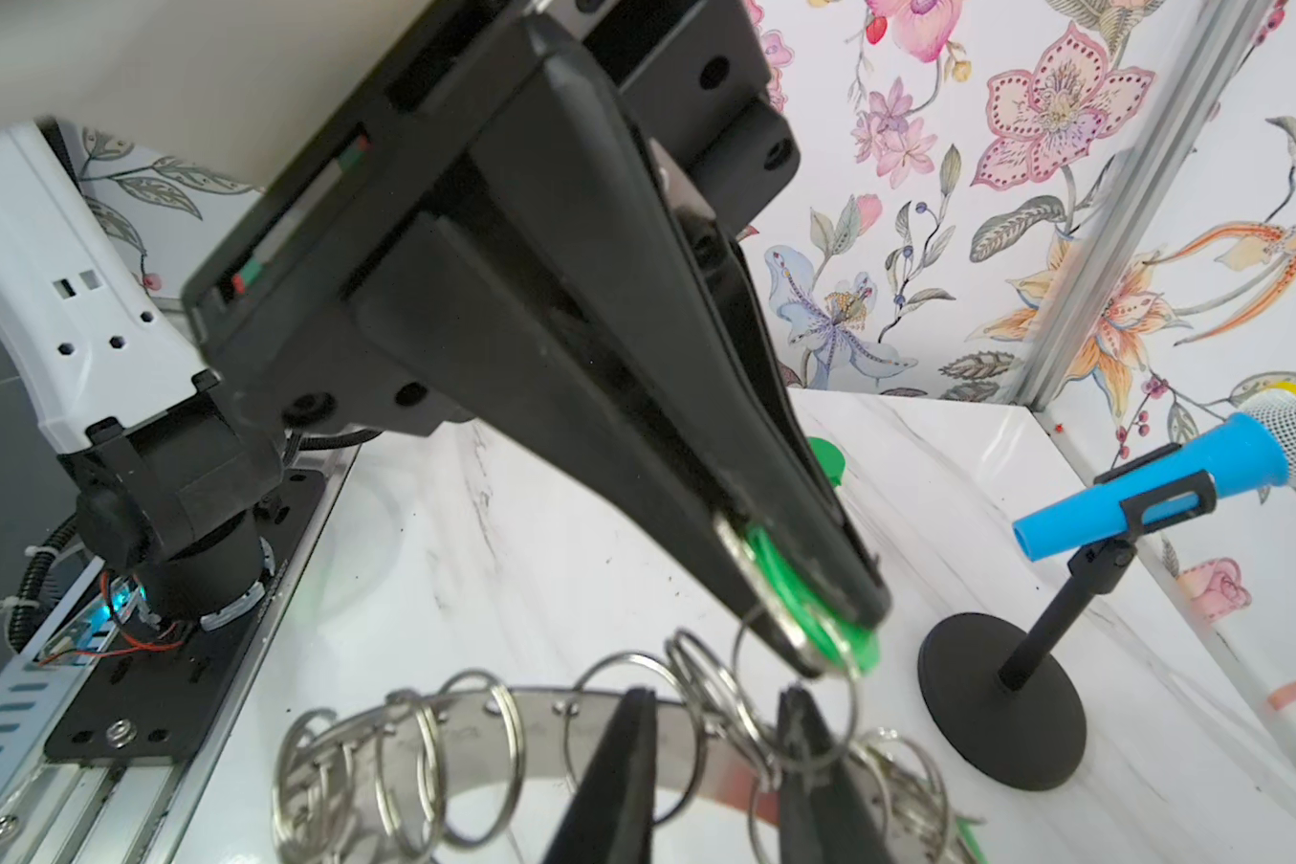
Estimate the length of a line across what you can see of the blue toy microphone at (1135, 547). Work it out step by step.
Real span ≈ 28.3 cm
Endpoints: (954, 746), (1287, 382)
Span in pixels = √((1287 − 954)² + (746 − 382)²) = 493 px
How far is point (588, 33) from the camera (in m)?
0.108
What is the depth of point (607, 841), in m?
0.066
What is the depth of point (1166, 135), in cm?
62.9
